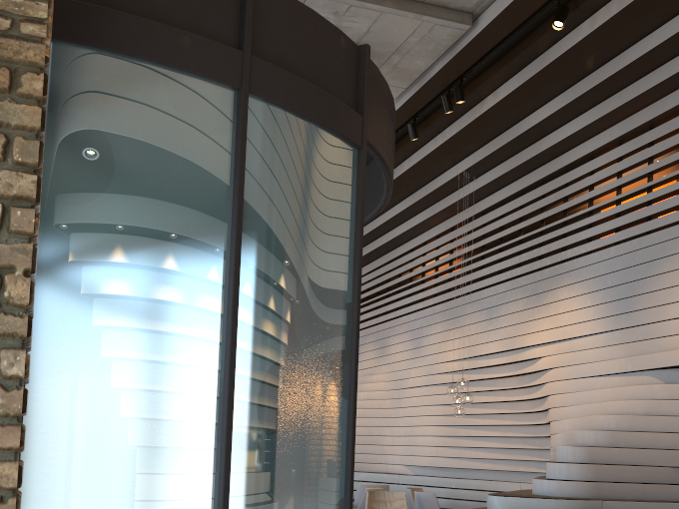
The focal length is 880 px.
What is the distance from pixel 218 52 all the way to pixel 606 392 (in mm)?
8582

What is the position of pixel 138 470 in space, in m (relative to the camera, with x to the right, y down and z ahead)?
(-0.57, 0.61, 2.43)

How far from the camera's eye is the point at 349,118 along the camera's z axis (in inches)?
127

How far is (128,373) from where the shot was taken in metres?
2.47

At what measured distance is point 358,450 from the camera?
1699 cm

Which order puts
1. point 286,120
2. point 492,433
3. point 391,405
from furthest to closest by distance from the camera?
point 391,405
point 492,433
point 286,120

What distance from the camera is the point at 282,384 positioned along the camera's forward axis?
9.18 feet

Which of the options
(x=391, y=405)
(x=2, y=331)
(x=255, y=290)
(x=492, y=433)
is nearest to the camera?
(x=2, y=331)

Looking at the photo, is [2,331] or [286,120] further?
[286,120]

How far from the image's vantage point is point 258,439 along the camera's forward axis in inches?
106

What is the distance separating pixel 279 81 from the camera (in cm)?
293

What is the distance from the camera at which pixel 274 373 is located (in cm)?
278

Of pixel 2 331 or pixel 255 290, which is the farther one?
pixel 255 290

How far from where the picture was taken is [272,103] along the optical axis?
292cm

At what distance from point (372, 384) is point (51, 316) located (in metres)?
15.5

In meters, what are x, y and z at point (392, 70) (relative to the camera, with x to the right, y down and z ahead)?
(0.66, -2.24, 11.34)

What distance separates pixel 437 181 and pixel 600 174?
352 centimetres

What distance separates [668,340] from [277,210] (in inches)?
309

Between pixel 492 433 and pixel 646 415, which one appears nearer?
pixel 646 415

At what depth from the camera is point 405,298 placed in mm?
16900

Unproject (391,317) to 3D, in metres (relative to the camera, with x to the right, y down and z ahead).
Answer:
(1.04, 1.25, 17.46)

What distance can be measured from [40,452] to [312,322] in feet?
3.26

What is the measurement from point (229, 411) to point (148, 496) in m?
0.35
